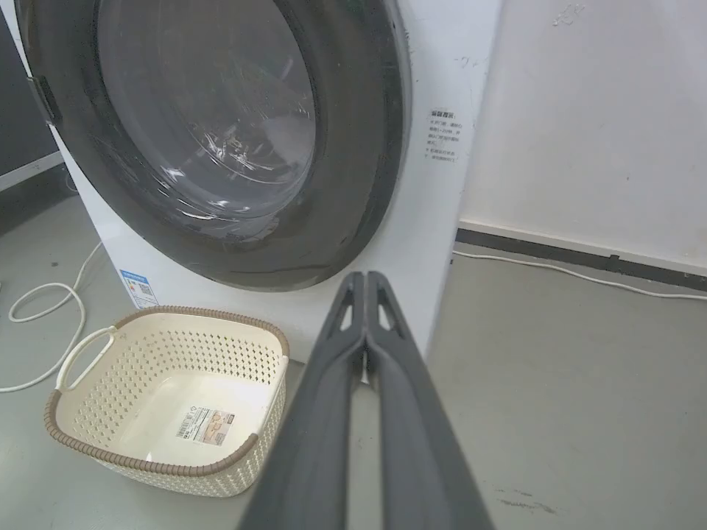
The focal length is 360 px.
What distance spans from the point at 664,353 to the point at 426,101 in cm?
77.3

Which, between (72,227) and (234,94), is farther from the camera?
(72,227)

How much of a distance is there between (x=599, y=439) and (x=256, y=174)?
0.694 m

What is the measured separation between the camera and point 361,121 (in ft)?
1.029

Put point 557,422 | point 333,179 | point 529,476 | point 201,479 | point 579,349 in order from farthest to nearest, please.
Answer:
point 579,349 > point 557,422 > point 529,476 > point 201,479 > point 333,179

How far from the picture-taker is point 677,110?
2.235 ft

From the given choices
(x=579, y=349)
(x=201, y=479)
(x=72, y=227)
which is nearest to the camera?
(x=201, y=479)

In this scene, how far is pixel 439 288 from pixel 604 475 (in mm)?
421

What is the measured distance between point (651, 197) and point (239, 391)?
962mm

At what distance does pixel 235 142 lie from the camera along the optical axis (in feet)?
1.596

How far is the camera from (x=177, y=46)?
16.65 inches

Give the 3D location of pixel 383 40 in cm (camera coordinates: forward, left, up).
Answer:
(26.8, -2.2, 16.9)

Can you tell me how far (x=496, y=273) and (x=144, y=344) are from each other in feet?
2.609

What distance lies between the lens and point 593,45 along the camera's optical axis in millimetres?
668

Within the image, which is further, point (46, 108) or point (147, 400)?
point (147, 400)

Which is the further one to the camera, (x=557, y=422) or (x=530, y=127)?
(x=530, y=127)

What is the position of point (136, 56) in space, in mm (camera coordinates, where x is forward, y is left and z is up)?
(442, 272, 262)

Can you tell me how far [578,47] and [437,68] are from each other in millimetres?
578

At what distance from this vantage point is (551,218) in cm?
88.9

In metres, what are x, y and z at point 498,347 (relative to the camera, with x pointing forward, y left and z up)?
(0.738, -0.297, -0.171)

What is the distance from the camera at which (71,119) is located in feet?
1.518

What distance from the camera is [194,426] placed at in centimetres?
59.9

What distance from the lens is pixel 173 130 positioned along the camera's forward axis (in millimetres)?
510
